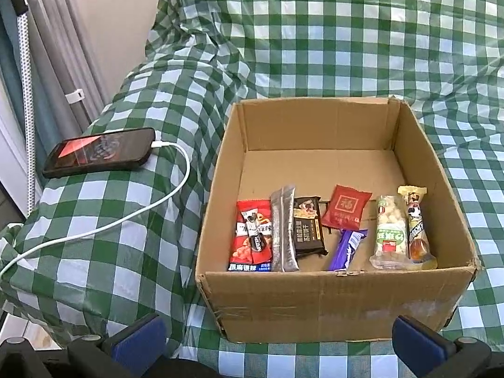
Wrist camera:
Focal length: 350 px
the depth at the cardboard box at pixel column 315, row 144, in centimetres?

58.9 cm

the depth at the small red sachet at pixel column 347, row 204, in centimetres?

48.6 cm

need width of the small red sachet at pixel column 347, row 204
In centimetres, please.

4.9 cm

